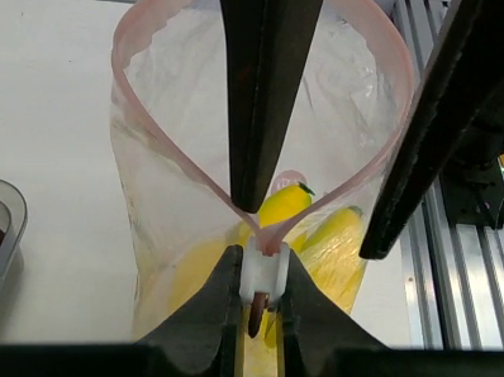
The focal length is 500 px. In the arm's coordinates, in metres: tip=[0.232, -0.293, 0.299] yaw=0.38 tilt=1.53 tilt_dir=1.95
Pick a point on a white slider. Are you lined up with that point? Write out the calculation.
White slider: at (266, 265)
Where the gripper would land if it went straight down: (265, 262)
Gap right in the picture ~ 0.000 m
Gap up in the picture ~ -0.017 m
Picture right, in the arm's axes = (cos(yaw), sin(yaw)) = (cos(0.38), sin(0.38)) = (0.929, 0.371)
Picture up, in the arm's axes = (-sin(yaw), cos(yaw)) = (-0.371, 0.929)
Move = gap right * picture right + gap up * picture up = 0.000 * (0.929, 0.371) + (-0.017) * (-0.371, 0.929) = (0.006, -0.016) m
Goal = tip + move = (0.232, -0.293) + (0.006, -0.016) = (0.238, -0.309) m
Length of the move = sqrt(0.006**2 + (-0.016)**2) = 0.017 m
Lined up (within 0.02 m)? 0.017 < 0.02, so yes
